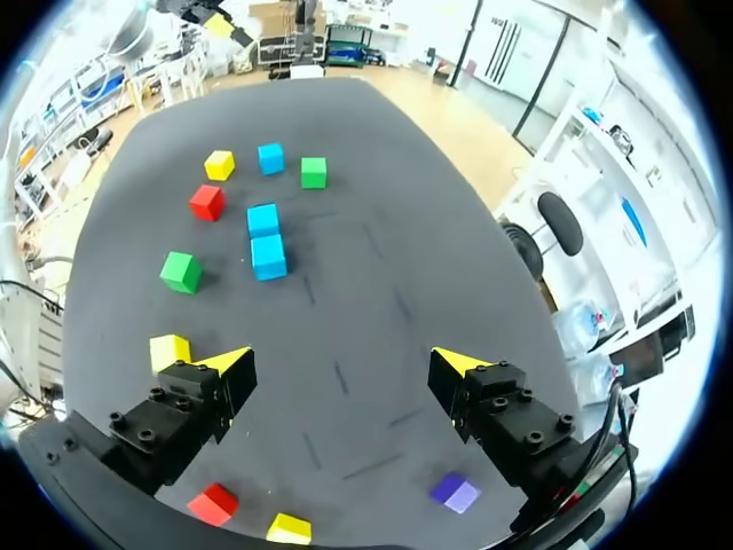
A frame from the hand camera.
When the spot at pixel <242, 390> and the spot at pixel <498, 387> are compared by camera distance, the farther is the spot at pixel <242, 390>.
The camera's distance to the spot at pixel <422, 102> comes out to 2263 mm.
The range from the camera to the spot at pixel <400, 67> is 3147 mm.
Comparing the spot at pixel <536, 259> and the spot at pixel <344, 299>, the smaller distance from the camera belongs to the spot at pixel <344, 299>.
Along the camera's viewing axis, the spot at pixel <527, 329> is 238 mm out.
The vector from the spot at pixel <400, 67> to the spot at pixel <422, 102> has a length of 1869 mm.
